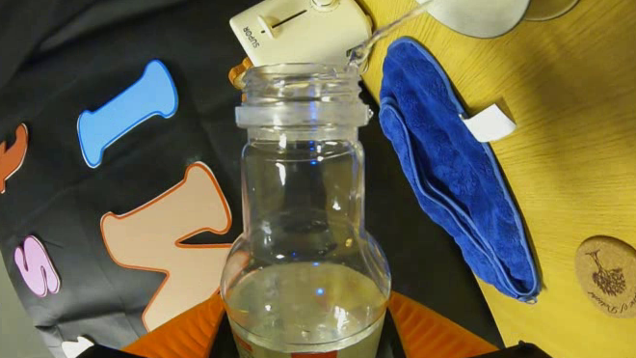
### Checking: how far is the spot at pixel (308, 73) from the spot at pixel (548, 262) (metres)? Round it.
Somewhere around 0.32 m.

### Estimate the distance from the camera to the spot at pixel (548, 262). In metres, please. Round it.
The depth is 0.25 m.

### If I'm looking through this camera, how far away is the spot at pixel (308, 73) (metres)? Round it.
Around 0.08 m.

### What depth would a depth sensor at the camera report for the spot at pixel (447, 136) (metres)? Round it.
It's about 0.33 m away.

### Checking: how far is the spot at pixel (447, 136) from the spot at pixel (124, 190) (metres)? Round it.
0.58 m

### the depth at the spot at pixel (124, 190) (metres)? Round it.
0.53 m or so.

